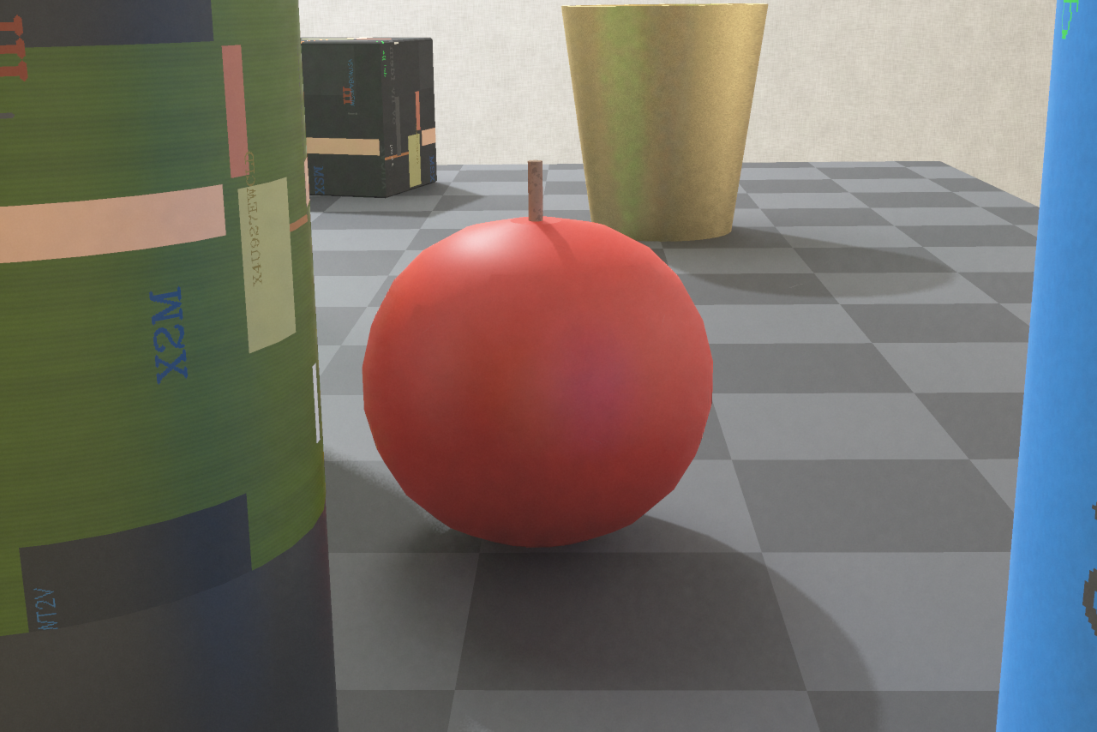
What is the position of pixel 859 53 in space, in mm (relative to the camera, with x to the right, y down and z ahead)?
(724, -728, 3206)

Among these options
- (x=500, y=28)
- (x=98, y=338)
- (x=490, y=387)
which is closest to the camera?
(x=98, y=338)

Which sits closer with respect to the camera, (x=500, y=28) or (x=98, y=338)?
(x=98, y=338)

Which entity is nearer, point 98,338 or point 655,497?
point 98,338

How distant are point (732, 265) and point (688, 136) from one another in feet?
0.203

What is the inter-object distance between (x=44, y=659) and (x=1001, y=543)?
172 millimetres

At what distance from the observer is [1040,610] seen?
0.113 meters

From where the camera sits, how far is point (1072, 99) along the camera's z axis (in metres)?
0.105

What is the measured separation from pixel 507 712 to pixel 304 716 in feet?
0.153

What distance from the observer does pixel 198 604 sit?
0.130 meters

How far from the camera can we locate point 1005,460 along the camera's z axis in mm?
284

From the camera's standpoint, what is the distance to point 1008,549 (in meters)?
0.239

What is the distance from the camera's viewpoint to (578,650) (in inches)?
8.04

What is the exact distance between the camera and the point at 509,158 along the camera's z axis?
9.883ft

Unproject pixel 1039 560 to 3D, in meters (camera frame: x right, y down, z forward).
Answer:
(0.040, 0.016, 0.113)

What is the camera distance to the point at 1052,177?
0.362 feet

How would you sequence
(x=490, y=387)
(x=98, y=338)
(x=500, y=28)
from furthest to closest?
(x=500, y=28)
(x=490, y=387)
(x=98, y=338)

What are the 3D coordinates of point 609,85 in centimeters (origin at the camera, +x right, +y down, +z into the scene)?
(2.3, -10.6, 52.2)

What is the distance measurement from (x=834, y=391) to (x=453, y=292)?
0.472 ft

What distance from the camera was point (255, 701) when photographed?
0.137 metres

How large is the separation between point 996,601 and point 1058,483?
118 mm

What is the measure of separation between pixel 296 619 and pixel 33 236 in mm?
49
